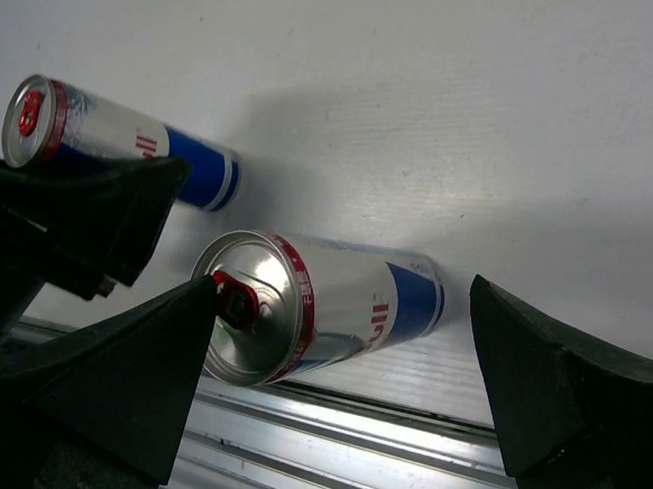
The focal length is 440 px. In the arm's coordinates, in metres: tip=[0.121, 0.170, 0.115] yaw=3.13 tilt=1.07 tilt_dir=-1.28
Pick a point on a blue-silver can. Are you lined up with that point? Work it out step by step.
Blue-silver can: pixel (58, 125)
Going straight down, the gripper lands at: (342, 290)
Offset right in the picture ≈ -0.165 m
Offset up in the picture ≈ 0.083 m
Picture right, in the arm's axes = (cos(yaw), sin(yaw)) = (cos(3.13), sin(3.13)) = (-1.000, 0.012)
Picture up, in the arm's axes = (-sin(yaw), cos(yaw)) = (-0.012, -1.000)
Move = offset right · picture right + offset up · picture up = -0.165 · (-1.000, 0.012) + 0.083 · (-0.012, -1.000) = (0.164, -0.085) m
Goal = tip + move = (0.121, 0.170) + (0.164, -0.085) = (0.285, 0.085) m
Distance to move = √(0.164² + (-0.085)²) = 0.185 m
Lined up (within 0.02 m)? 0.185 ≥ 0.02, so no
